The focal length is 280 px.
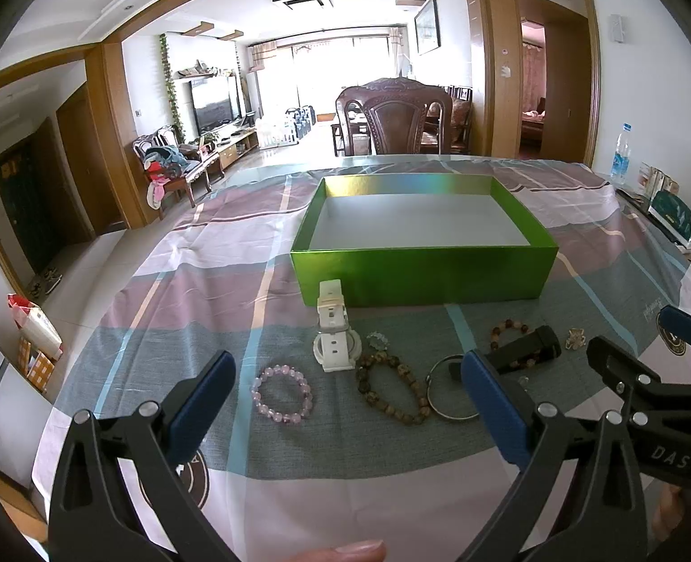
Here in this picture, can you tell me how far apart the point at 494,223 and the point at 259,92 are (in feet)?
19.840

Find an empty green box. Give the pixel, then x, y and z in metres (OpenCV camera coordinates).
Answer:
(419,275), at (0.071, -0.005, 0.258)

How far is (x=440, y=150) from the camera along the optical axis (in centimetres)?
95.8

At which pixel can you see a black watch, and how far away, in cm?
(527, 350), 19.7 cm

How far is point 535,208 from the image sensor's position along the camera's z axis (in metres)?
0.432

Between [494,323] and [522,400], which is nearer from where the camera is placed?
[522,400]

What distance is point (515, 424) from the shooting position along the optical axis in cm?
6.1

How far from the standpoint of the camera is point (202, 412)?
3.05 inches

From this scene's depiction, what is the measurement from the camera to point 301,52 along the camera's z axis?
13.686 feet

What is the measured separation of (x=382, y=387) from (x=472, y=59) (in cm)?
269.9

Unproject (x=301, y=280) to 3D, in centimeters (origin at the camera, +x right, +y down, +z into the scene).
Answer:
(-4.4, -0.1, 27.3)

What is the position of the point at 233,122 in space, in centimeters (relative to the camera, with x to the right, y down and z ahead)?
(-198.2, -275.4, 399.1)

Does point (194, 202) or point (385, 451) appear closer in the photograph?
point (385, 451)

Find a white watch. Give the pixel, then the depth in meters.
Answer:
(334, 338), 0.202 meters

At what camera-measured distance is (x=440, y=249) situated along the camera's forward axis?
0.235m

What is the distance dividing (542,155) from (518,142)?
1.256 metres

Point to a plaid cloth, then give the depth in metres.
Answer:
(213, 266), 0.380 metres

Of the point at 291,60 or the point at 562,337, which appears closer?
the point at 562,337

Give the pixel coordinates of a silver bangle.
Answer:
(451, 392)

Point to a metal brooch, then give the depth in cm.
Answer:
(576, 338), 21.5 cm

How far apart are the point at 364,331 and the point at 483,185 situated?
30.8 centimetres

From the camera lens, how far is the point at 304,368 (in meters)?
0.241

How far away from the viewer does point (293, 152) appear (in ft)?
12.704
